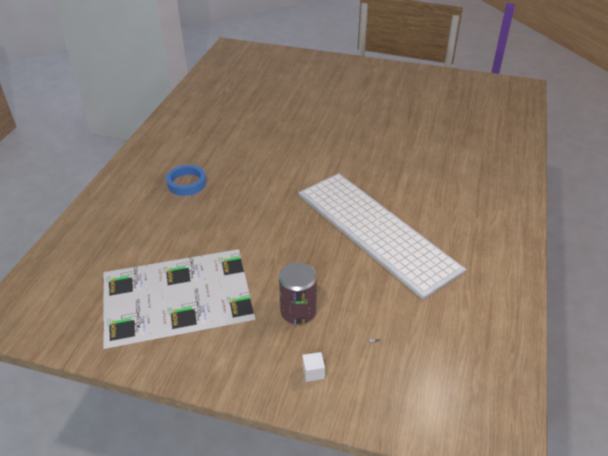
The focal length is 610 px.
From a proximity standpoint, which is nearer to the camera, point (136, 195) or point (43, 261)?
point (43, 261)

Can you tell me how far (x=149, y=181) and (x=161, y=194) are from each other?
65 millimetres

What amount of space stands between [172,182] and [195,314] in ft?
1.383

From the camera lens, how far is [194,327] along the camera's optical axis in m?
1.228

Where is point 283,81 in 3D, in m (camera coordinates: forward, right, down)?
(1.963, -0.065, -0.467)

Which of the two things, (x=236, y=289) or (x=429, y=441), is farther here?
(x=236, y=289)

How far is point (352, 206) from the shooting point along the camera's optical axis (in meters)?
1.477

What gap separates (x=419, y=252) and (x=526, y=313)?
0.839 ft

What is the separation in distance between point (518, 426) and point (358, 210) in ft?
2.002

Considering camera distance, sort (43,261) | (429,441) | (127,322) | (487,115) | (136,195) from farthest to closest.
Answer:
(487,115)
(136,195)
(43,261)
(127,322)
(429,441)

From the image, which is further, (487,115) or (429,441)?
(487,115)

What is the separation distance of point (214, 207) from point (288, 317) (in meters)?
0.407

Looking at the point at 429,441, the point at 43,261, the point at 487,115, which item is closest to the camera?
the point at 429,441

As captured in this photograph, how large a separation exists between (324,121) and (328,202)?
1.271 ft

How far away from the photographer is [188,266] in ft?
4.446

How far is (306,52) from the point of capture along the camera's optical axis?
2112 mm

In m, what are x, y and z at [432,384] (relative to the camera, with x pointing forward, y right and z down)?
(1.126, 0.235, 0.288)

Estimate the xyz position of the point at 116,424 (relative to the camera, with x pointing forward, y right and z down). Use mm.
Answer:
(2034, -619, 648)

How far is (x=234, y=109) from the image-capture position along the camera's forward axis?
6.044 ft

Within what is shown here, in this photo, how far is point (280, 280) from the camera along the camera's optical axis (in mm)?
1175

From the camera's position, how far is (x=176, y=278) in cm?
132.9

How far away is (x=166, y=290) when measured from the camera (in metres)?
1.302

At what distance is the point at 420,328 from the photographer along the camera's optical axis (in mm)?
1222
